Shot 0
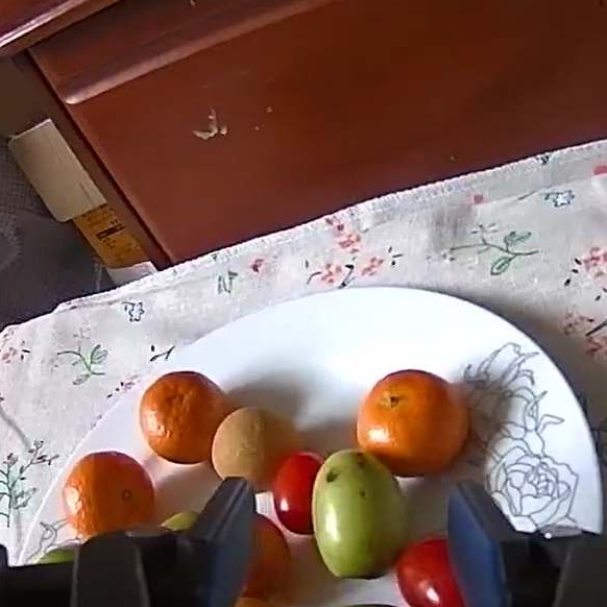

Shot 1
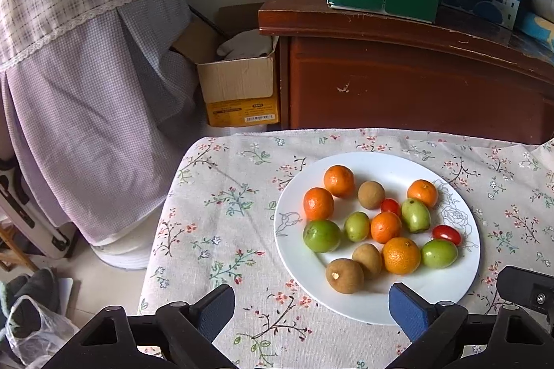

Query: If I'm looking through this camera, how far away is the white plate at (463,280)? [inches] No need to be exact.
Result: About 10 in.
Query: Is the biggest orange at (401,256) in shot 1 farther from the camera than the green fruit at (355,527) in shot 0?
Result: Yes.
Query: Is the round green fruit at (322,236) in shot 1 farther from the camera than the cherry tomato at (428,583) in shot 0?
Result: Yes.
